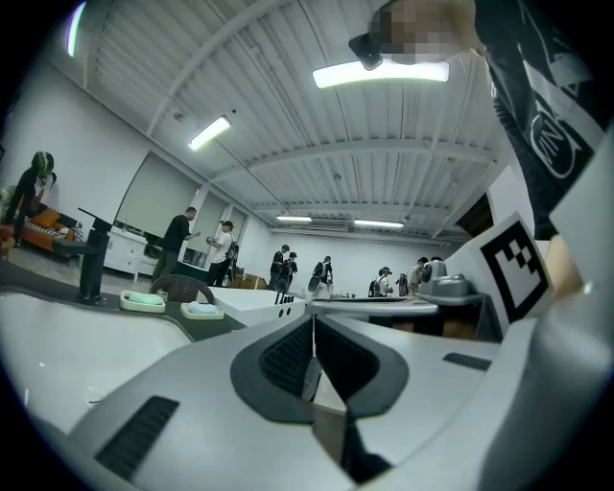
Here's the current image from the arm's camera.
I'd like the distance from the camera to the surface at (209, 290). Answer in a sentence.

The range from the camera to the surface at (209, 290) is 116 cm.

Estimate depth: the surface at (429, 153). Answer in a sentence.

The camera sees the surface at (429, 153) at a depth of 137 cm.

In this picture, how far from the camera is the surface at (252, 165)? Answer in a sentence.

Looking through the camera, the surface at (252, 165) is about 252 cm away.

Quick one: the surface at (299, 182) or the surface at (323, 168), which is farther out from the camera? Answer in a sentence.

Between the surface at (323, 168) and the surface at (299, 182), the one lying at greater depth is the surface at (299, 182).

